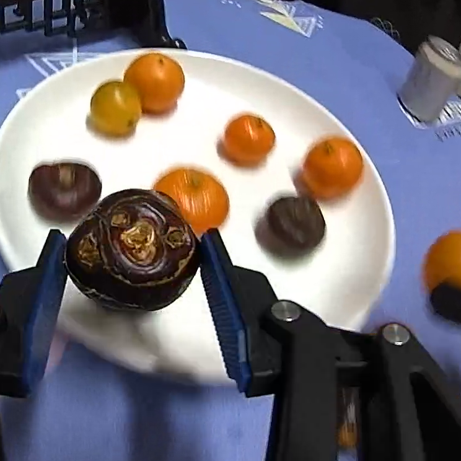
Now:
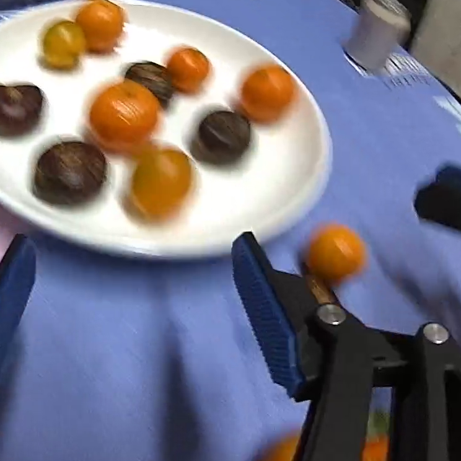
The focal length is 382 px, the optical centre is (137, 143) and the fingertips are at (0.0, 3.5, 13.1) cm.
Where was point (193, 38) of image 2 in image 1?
[251, 95]
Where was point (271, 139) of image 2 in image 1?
[336, 220]
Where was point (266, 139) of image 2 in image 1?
[331, 220]
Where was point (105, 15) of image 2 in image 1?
[161, 74]
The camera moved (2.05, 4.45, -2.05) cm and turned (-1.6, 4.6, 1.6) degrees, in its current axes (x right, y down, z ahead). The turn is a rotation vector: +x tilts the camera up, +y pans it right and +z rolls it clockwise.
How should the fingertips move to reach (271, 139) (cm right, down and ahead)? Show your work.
In image 1: (336, 220)
Lens distortion: too large to triangulate
Depth ~ 26.5 cm
Right of the camera ~ 9.7 cm
Down from the camera ~ -0.3 cm
From the fingertips = (right, down, depth) - fingertips = (9.7, -0.3, 26.5) - (0.0, 3.5, 13.1) = (9.7, -3.8, 13.4) cm
Would the fingertips close on that exact spot? no
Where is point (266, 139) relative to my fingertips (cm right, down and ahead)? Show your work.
In image 1: (331, 220)
Lens distortion: too large to triangulate
Depth ~ 26.5 cm
Right of the camera ~ 9.3 cm
Down from the camera ~ -0.3 cm
From the fingertips = (right, down, depth) - fingertips = (9.3, -0.3, 26.5) - (0.0, 3.5, 13.1) = (9.3, -3.8, 13.4) cm
Would the fingertips close on that exact spot? no
